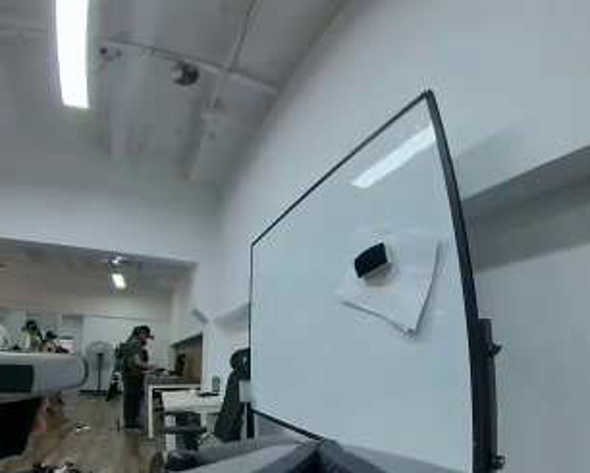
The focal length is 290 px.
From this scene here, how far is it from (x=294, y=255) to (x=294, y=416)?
0.605 meters

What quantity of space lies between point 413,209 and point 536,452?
682mm

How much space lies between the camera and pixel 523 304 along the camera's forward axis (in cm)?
60.2

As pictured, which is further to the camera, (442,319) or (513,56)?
(513,56)

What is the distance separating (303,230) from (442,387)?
0.751 meters

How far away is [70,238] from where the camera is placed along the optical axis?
2560mm

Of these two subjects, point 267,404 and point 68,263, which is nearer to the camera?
point 267,404

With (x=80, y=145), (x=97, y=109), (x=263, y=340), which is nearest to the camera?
(x=263, y=340)

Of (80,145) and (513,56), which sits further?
(80,145)

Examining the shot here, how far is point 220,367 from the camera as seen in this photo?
2.503 meters

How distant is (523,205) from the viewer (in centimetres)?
66.3

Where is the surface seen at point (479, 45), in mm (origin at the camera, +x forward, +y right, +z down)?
(727, 522, -597)

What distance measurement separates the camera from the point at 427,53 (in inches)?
36.37

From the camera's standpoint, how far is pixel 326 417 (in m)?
0.753

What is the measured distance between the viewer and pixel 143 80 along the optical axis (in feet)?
7.282

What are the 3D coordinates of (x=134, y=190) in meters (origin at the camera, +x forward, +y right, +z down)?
(3.023, -1.727, -0.542)

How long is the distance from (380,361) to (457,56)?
0.939 m

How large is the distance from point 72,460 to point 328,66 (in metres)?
3.919

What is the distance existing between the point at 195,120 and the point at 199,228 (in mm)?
1120

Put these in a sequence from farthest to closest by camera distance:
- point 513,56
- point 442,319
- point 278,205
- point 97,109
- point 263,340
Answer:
point 97,109
point 278,205
point 263,340
point 513,56
point 442,319

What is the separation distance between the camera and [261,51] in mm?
1936

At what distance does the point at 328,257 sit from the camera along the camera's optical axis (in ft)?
2.993

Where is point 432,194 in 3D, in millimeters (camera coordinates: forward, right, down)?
(601, 297, -101)
